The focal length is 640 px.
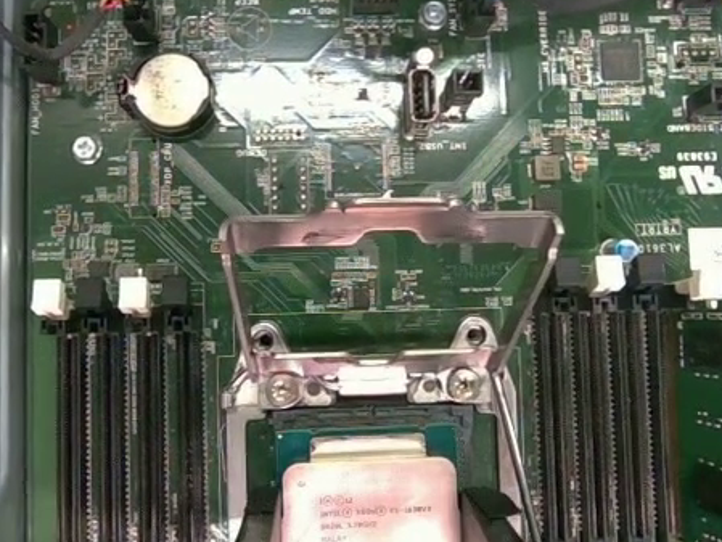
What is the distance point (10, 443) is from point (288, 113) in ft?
0.36

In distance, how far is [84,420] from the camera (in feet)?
0.53

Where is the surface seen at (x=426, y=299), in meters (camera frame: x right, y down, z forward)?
(0.017, 0.008, 0.171)

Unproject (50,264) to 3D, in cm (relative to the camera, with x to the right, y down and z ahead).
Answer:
(-8.2, -0.2, 16.5)

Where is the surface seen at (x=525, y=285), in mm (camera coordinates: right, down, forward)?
(44, 4, 173)

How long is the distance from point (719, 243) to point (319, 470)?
0.12 metres

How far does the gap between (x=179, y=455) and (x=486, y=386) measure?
0.267 feet

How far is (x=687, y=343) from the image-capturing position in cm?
16.2

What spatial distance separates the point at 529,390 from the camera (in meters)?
0.17

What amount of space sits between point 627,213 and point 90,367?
14.9 centimetres

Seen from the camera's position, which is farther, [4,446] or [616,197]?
[616,197]

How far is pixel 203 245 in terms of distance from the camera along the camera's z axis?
168mm

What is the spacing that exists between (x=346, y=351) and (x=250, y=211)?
4.5 centimetres

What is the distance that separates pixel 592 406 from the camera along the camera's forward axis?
6.67 inches

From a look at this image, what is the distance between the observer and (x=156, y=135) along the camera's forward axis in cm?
16.9

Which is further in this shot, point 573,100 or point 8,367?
point 573,100

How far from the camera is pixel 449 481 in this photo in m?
0.16

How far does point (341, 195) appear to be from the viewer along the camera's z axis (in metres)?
0.17

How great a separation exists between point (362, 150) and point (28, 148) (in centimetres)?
9.0

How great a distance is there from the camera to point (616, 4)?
179 millimetres

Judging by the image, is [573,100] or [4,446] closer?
[4,446]
